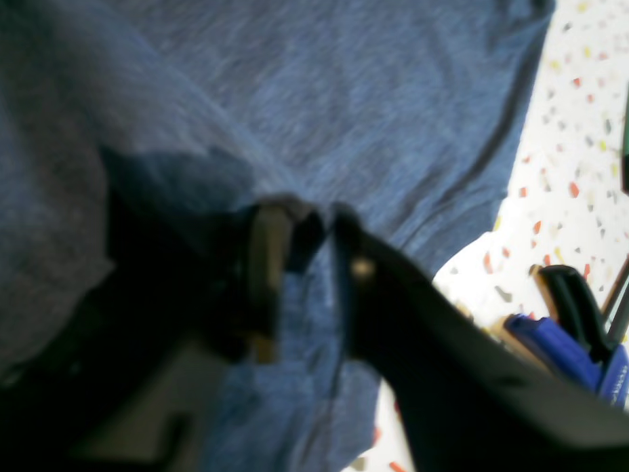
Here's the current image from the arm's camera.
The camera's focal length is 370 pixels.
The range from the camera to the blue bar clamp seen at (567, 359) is 242 millimetres.
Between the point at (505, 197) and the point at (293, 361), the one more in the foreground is the point at (293, 361).
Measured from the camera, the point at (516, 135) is 247 millimetres away.
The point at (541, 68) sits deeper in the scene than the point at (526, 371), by 221 millimetres.
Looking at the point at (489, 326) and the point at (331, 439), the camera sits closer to the point at (331, 439).
